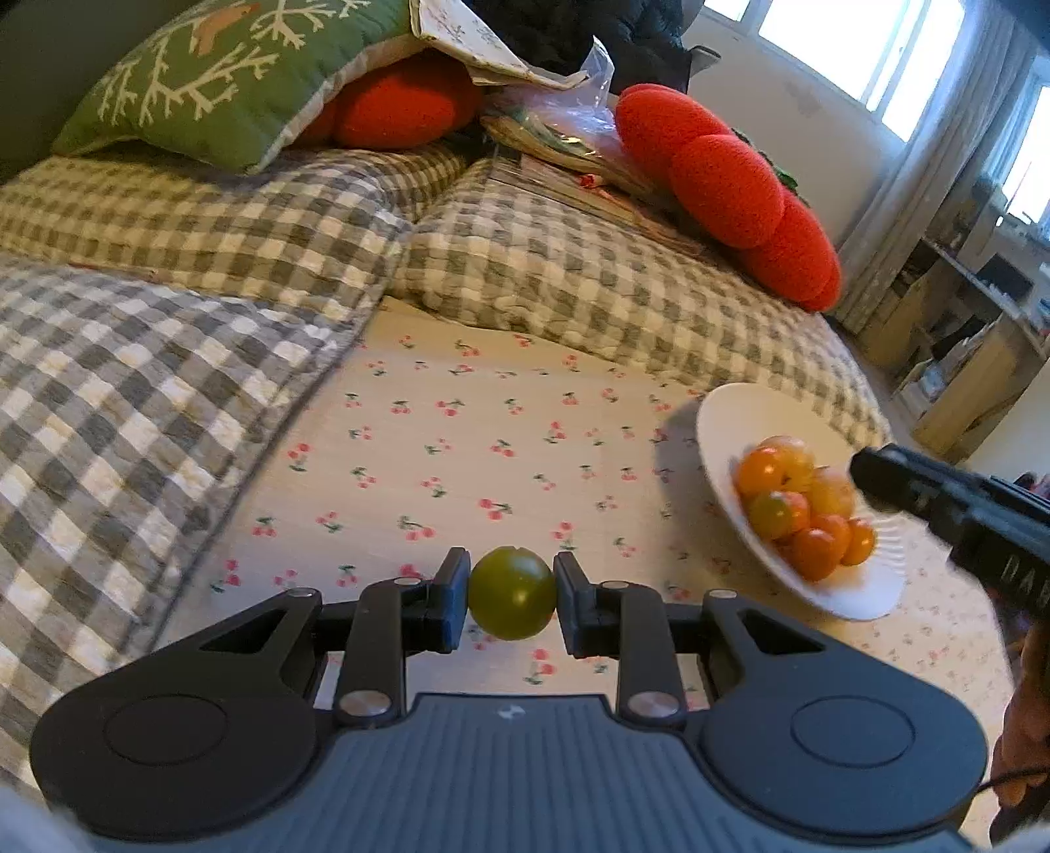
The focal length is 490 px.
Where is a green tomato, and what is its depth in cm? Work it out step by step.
Pixel: (512, 596)
Endpoints: (512, 546), (512, 640)
Span in pixels = 640 - 546 = 94 px
Actual span ~ 2.8 cm
Distance from the camera = focal length * actual span / span in pixels = 490 * 2.8 / 94 = 14.6 cm
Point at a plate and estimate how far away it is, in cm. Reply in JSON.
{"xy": [738, 416], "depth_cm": 34.8}
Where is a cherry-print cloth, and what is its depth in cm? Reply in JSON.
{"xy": [446, 434], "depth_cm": 29.5}
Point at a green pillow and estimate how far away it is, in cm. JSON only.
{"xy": [228, 81], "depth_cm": 24.6}
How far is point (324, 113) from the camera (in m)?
0.366
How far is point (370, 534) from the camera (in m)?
0.237
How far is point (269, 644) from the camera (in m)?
0.070
